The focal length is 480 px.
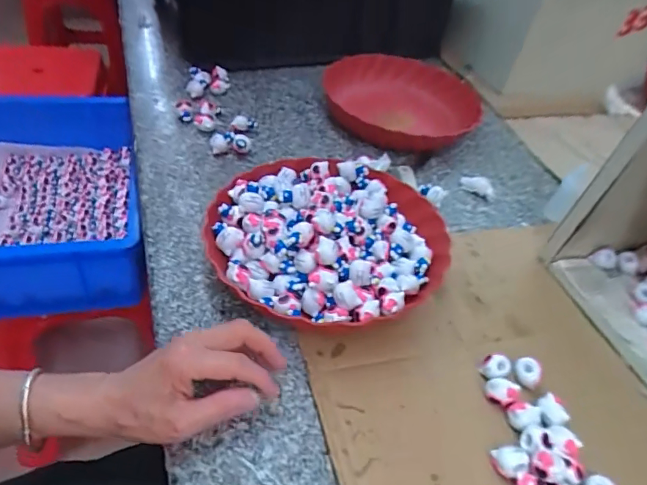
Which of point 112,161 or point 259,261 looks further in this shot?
point 112,161

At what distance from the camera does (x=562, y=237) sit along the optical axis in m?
0.513

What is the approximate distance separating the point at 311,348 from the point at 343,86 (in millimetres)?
485

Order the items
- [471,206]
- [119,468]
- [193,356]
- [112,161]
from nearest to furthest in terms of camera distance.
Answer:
1. [193,356]
2. [119,468]
3. [471,206]
4. [112,161]

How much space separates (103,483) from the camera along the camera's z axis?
17.39 inches

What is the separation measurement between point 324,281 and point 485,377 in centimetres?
16.8

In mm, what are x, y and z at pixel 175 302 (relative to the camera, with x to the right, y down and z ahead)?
(-143, 58, 463)

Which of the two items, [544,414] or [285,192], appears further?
[285,192]

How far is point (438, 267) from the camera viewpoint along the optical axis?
47.7 centimetres

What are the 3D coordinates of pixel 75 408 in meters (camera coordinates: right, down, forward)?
(-0.177, 0.118, 0.344)

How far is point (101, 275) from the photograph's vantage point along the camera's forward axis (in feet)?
2.255

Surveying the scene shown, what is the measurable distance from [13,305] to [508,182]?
2.390 ft

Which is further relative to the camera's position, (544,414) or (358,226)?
(358,226)

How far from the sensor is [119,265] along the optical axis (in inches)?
26.59

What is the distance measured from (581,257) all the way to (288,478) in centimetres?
39.9

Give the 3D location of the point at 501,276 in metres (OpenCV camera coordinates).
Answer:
(0.200, 0.038, 0.540)

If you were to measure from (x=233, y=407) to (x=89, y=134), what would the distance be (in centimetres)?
81.6

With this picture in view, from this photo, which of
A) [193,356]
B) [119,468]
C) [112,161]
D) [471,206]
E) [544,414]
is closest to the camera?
[193,356]

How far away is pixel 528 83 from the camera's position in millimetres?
825

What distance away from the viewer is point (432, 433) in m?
0.394

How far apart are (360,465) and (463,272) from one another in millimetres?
245

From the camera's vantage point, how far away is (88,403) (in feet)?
1.131

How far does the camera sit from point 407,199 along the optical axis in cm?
54.9
